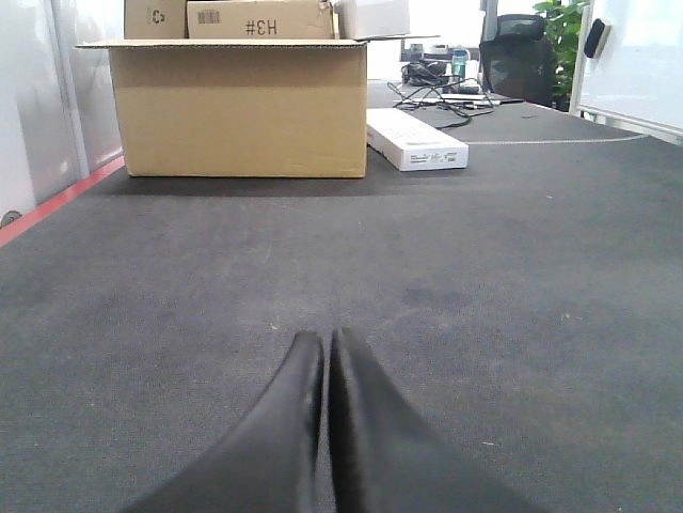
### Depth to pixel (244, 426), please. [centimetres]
7.8

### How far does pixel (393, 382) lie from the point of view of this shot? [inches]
16.2

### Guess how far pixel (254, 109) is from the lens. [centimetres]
94.4

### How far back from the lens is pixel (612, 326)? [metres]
0.486

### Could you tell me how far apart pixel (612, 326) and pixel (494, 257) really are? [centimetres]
17.3

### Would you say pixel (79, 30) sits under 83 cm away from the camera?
no

